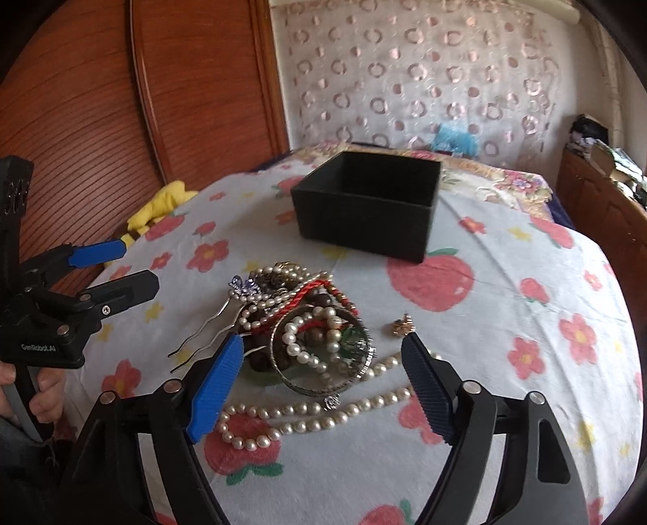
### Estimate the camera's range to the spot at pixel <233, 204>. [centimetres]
34.6 centimetres

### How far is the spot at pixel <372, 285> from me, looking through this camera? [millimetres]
198 millimetres

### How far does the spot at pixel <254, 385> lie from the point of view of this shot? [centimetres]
14.6 centimetres

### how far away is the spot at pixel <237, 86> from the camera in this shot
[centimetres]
88.8 centimetres

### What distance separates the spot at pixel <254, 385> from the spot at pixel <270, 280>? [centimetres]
7.9 centimetres

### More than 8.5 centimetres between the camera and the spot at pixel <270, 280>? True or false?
true

